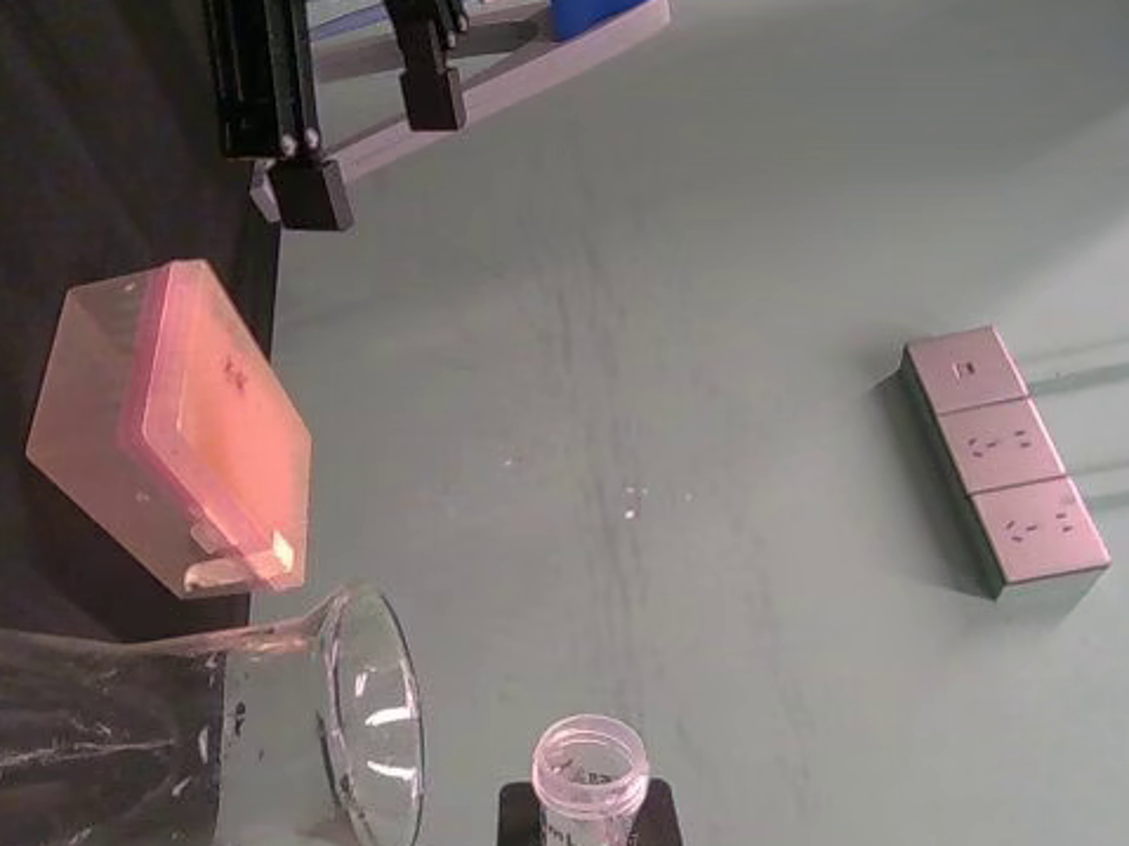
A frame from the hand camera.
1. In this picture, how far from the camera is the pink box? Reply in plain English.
In camera coordinates, the pink box has a depth of 30.8cm.
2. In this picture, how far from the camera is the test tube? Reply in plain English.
In camera coordinates, the test tube has a depth of 15.0cm.
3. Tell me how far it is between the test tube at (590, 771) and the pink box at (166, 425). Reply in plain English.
Between the test tube at (590, 771) and the pink box at (166, 425), the distance is 21.7cm.
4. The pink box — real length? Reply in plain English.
The overall length of the pink box works out to 13.5cm.
